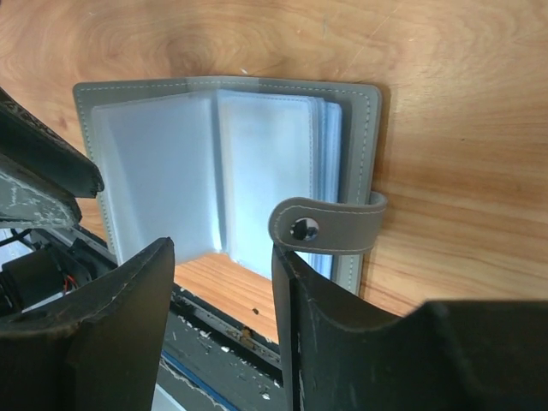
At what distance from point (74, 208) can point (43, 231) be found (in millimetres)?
431

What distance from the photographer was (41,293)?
0.415m

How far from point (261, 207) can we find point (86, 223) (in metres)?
0.272

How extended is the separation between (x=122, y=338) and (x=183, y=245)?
127 mm

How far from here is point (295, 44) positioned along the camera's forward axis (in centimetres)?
15.3

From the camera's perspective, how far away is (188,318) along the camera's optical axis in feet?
0.995

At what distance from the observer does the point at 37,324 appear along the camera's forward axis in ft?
0.196

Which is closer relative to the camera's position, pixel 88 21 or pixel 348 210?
pixel 348 210

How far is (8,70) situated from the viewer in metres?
0.375

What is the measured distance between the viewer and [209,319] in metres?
0.289

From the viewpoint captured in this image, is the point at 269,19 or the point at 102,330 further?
the point at 269,19

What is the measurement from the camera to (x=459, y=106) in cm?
12.6

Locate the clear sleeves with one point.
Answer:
(159, 171)

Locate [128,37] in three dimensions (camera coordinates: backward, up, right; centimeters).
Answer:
(-22.1, 10.6, -9.1)

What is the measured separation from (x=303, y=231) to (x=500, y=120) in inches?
2.76

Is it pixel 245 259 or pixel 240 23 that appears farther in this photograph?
pixel 245 259

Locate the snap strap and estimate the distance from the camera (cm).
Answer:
(322, 227), 13.1 cm

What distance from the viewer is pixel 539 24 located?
0.107 metres

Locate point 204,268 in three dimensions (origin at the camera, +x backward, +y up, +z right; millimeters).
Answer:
(-255, -44, -49)
